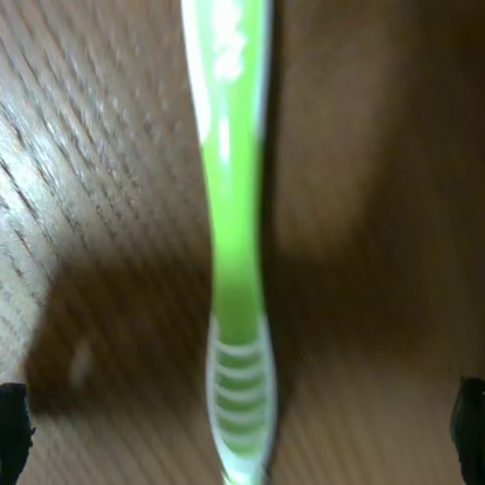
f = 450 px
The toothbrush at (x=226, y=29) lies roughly 7cm from the fingertips.
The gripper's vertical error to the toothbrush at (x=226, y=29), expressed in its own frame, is 7cm up.
